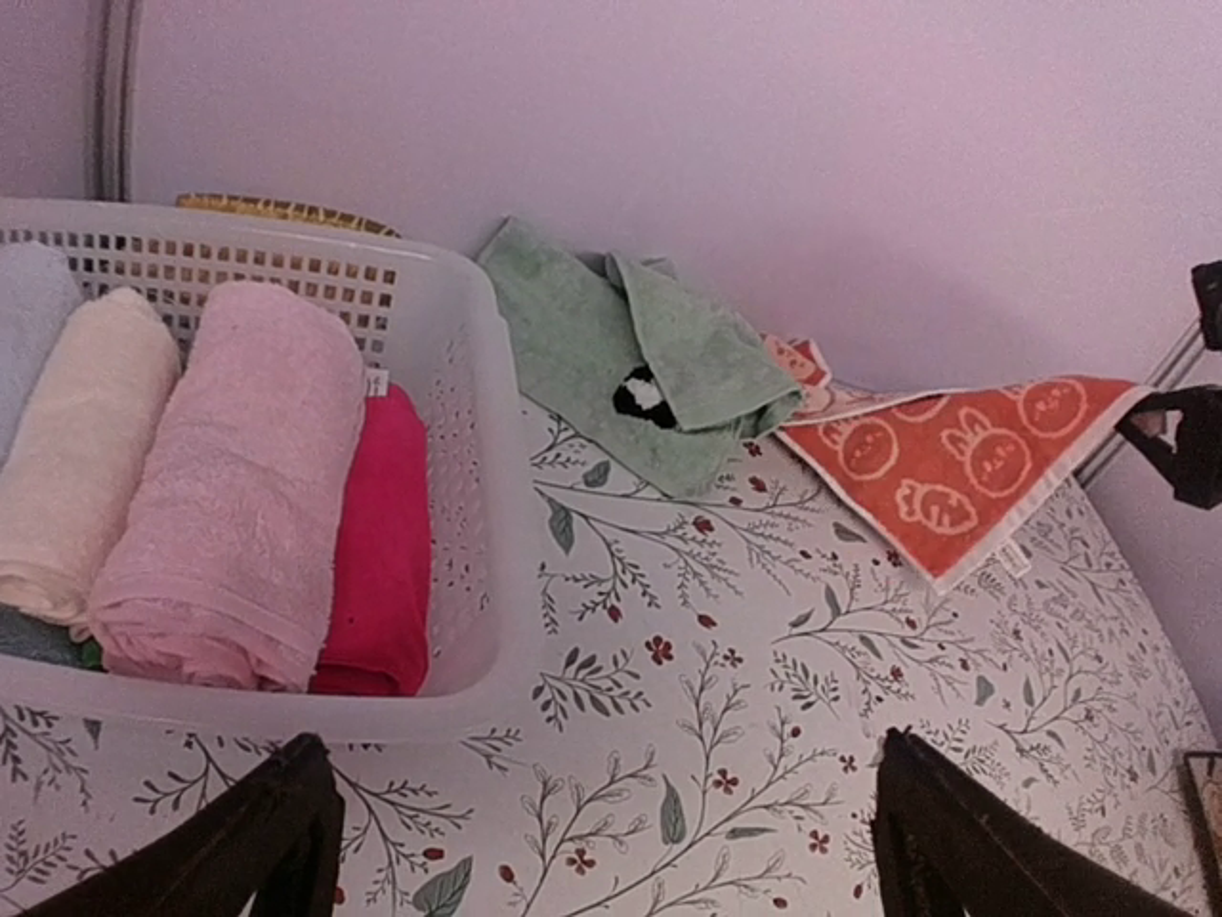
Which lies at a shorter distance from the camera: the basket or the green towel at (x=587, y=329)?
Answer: The basket
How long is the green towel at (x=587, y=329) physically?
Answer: 25 centimeters
